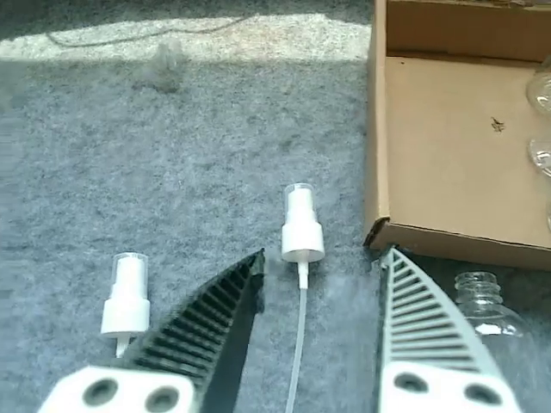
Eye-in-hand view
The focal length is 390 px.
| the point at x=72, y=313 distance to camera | 207mm |
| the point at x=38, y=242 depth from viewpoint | 224mm |
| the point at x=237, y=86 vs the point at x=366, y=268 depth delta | 55mm |
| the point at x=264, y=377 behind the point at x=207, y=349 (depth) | 99mm |
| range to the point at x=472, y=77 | 260mm |
